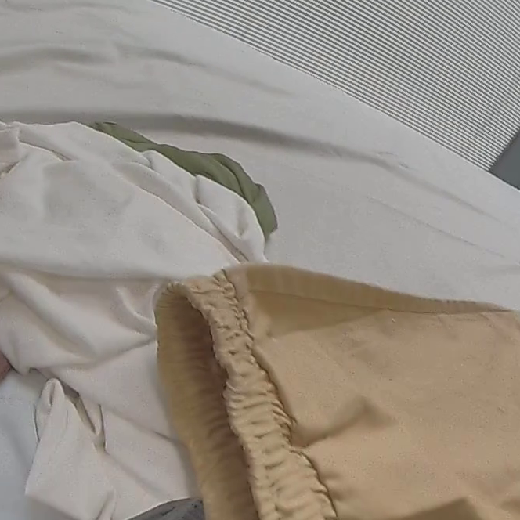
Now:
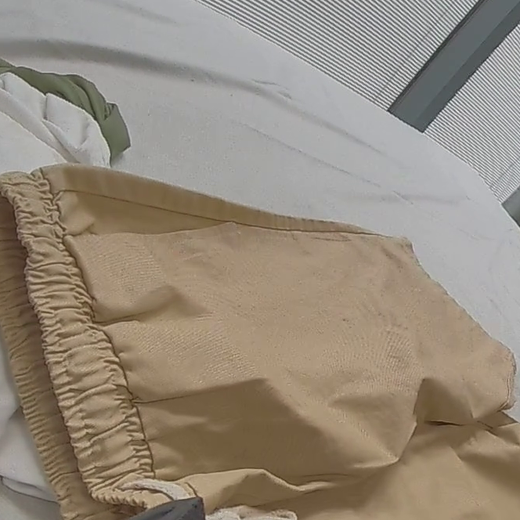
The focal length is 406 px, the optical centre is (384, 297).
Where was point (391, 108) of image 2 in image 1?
[494, 170]
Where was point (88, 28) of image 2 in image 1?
[215, 103]
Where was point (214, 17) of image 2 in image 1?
[324, 88]
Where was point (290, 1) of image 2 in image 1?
[391, 70]
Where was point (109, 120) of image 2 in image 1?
[258, 203]
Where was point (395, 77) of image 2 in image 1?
[491, 139]
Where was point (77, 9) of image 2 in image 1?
[201, 84]
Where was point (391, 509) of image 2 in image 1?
out of view
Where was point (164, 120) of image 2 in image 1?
[302, 198]
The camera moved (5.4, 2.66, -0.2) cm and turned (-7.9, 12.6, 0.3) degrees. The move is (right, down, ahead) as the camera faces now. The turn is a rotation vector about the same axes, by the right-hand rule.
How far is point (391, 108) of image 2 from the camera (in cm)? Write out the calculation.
Same point in image 1: (494, 170)
Lens distortion: too large to triangulate
Estimated depth ~ 144.8 cm
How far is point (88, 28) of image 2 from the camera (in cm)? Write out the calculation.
Same point in image 1: (215, 103)
Lens distortion: too large to triangulate
Estimated depth ~ 37.0 cm
